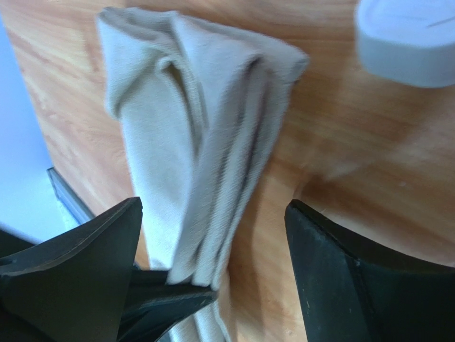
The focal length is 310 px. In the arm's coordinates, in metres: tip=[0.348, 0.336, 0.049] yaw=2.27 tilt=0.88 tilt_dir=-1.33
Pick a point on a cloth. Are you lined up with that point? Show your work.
Cloth: at (203, 75)
Spot straight below the gripper: (211, 205)
Gap right in the image ≈ -0.016 m
Gap up in the image ≈ 0.058 m
Image right, in the arm's axes = (cos(yaw), sin(yaw)) = (cos(2.27), sin(2.27)) = (-0.644, 0.765)
Image up, in the arm's axes = (-sin(yaw), cos(yaw)) = (-0.765, -0.644)
Move = gap right × image right + gap up × image up = -0.016 × (-0.644, 0.765) + 0.058 × (-0.765, -0.644) = (-0.034, -0.050) m
Target = tip + move = (0.348, 0.336) + (-0.034, -0.050) = (0.314, 0.286) m
Length of the move = √((-0.034)² + (-0.050)²) = 0.060 m
Lined up (within 0.02 m)? 0.060 ≥ 0.02, so no
